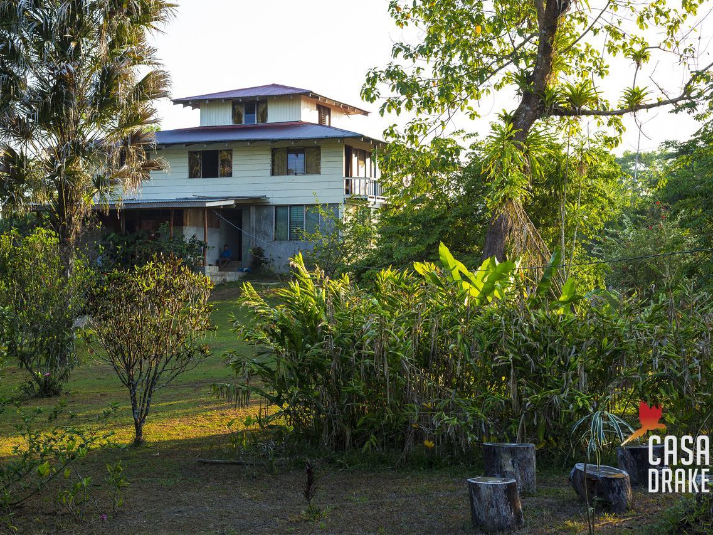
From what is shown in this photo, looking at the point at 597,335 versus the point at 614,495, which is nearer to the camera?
the point at 614,495

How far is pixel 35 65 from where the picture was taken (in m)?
16.3

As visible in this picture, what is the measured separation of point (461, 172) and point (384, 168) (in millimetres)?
4125

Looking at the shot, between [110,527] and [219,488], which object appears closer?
[110,527]

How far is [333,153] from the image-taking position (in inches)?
1156

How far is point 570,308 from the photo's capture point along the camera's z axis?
25.8 feet

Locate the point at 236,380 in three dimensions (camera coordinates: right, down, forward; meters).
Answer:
(-2.14, 2.01, 13.07)

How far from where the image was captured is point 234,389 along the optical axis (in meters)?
7.57

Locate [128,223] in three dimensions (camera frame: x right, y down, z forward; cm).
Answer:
(-990, -190, 3181)

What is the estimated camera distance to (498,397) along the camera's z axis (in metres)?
6.78

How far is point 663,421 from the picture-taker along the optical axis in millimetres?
7246

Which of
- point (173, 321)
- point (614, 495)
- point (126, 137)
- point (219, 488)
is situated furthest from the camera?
point (126, 137)

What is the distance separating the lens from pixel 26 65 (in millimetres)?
16167

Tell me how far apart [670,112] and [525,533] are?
855 centimetres

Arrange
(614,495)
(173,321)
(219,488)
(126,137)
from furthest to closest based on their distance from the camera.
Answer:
1. (126,137)
2. (173,321)
3. (219,488)
4. (614,495)

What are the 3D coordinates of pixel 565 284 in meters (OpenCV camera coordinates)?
(2.19, 0.18, 7.76)

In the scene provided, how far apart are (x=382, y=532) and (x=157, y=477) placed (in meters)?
2.72

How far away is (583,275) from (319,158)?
1690 cm

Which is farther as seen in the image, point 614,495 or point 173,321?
point 173,321

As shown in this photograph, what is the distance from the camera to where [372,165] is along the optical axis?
32.4 metres

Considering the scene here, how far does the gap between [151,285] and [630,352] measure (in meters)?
4.90

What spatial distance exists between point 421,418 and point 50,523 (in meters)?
3.37

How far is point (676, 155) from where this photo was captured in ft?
100
